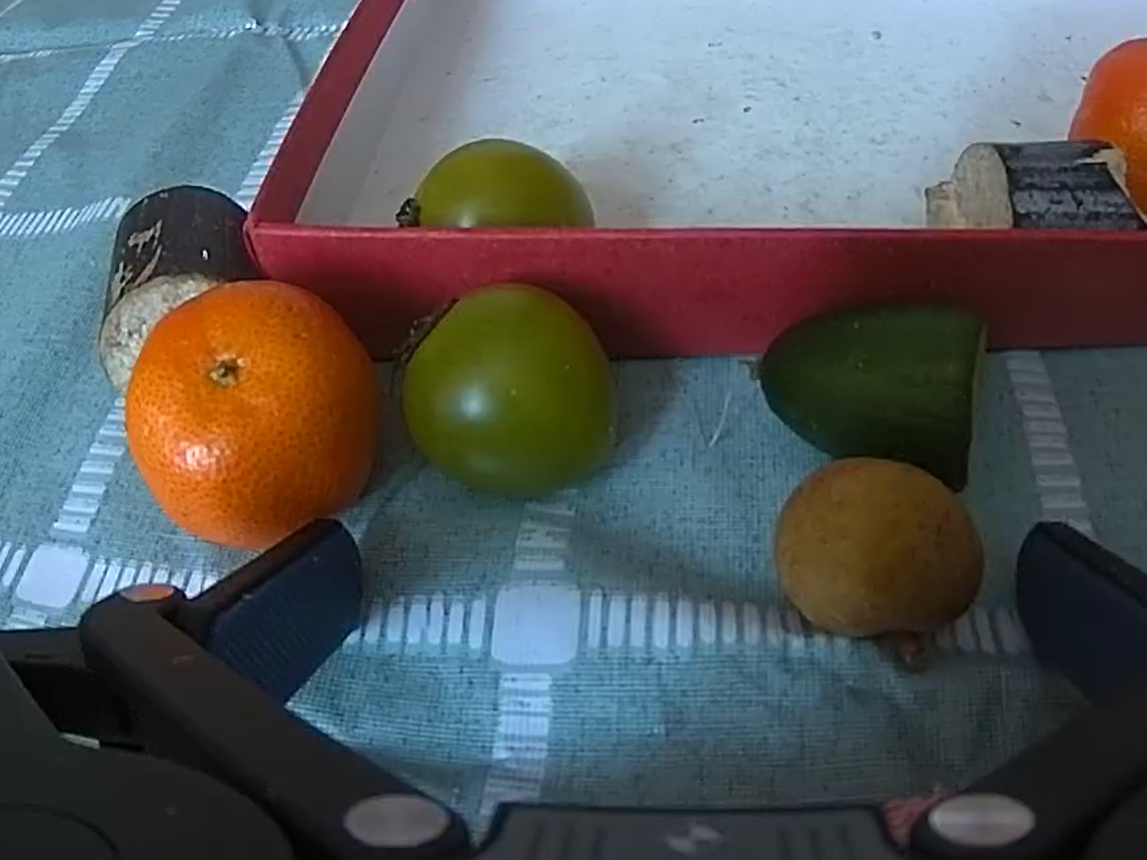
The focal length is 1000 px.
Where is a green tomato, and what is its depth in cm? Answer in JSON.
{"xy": [505, 396], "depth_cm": 14.4}
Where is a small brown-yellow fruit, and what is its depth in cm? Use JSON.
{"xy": [877, 547], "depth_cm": 12.7}
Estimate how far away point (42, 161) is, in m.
0.240
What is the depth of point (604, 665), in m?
0.135
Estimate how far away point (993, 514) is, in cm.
15.6
